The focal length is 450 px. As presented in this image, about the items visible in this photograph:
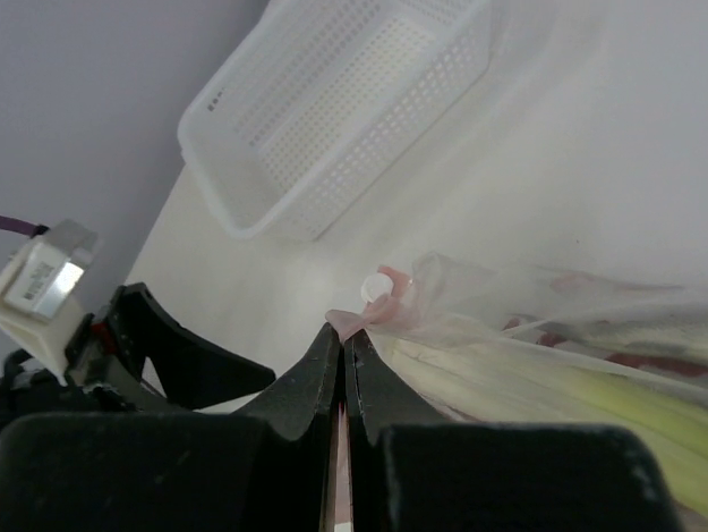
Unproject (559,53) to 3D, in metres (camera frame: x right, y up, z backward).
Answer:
(0.199, 0.206, -0.429)

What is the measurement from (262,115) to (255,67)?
6.0 centimetres

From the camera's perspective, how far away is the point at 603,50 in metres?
0.40

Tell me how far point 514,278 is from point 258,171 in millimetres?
364

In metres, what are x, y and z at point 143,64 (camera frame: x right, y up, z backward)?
(-0.339, 0.324, -0.710)

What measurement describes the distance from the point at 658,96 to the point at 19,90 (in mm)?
754

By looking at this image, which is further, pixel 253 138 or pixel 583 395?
pixel 253 138

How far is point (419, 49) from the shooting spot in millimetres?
524

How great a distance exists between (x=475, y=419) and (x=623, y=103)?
293 millimetres

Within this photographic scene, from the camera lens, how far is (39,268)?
0.20m

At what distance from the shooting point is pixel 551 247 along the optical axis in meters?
0.37

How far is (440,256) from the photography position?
16.37 inches

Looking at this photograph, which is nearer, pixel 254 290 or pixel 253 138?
pixel 254 290

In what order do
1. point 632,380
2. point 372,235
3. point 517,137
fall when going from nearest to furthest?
point 632,380 → point 517,137 → point 372,235

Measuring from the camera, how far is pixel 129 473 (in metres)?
0.03

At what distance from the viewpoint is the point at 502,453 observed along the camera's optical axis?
3.2cm

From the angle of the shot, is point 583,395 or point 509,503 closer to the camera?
point 509,503

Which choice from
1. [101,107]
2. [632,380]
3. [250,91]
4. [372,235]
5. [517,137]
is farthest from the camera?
[101,107]

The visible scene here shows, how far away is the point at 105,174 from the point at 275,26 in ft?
1.24

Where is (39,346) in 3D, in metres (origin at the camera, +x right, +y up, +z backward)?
(-0.148, -0.038, -0.206)

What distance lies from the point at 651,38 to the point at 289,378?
0.46 meters

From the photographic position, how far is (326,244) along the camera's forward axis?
499 millimetres

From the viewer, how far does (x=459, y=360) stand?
0.34 m
